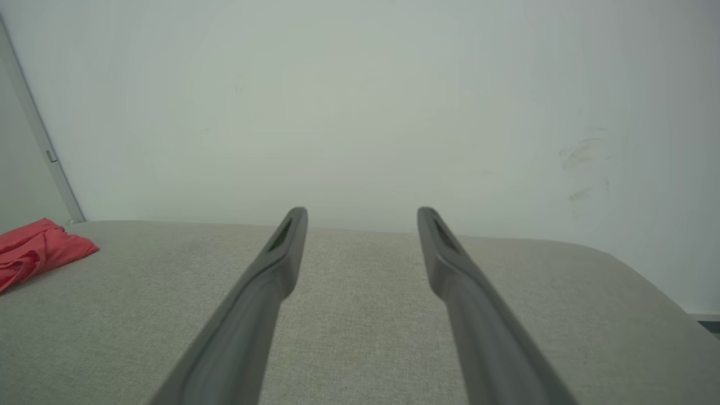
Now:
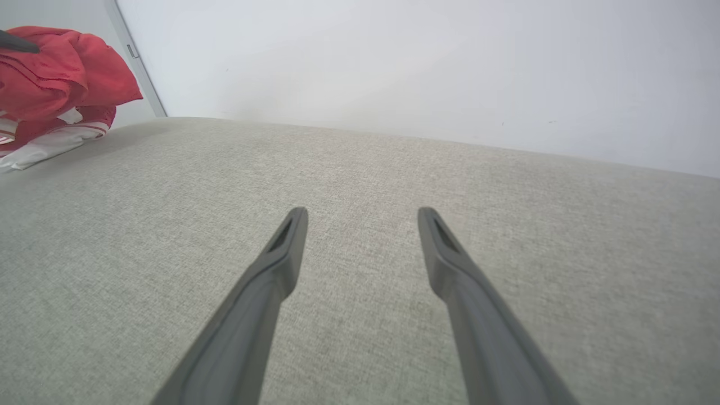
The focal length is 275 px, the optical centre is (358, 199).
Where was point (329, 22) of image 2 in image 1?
[245, 143]
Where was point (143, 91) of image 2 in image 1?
[59, 192]
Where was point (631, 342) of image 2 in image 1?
[398, 338]
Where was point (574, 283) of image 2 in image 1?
[379, 314]
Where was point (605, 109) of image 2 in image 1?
[435, 196]
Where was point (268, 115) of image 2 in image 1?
[192, 210]
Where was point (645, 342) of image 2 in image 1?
[404, 337]
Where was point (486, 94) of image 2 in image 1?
[363, 191]
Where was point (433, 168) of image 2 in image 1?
[319, 255]
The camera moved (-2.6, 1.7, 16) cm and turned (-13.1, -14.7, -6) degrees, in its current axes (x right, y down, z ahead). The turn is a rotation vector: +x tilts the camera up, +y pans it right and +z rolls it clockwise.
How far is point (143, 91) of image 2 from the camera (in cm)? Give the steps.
Same point in image 1: (59, 192)
Lens distortion: too large to triangulate
Depth ≈ 79.0 cm
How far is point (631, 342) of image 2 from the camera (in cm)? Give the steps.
Same point in image 1: (398, 338)
Lens distortion: too large to triangulate
Depth ≈ 11.8 cm
